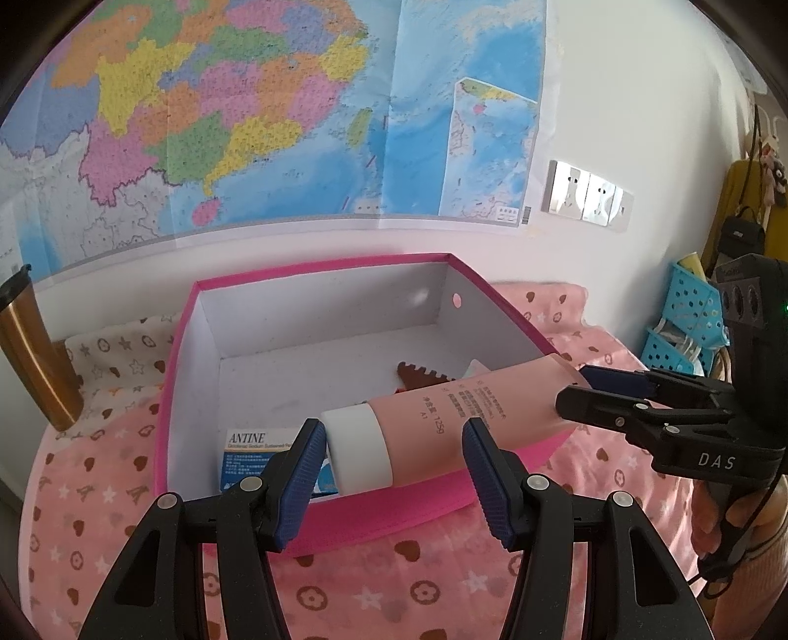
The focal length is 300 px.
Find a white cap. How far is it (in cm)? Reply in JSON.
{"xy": [357, 445], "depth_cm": 11.7}
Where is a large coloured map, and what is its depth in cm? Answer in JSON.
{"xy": [217, 130], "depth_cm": 21.0}
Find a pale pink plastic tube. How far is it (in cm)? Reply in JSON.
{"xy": [403, 438], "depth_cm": 12.2}
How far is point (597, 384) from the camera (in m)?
0.173
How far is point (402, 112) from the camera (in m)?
0.258
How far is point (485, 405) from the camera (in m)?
0.143
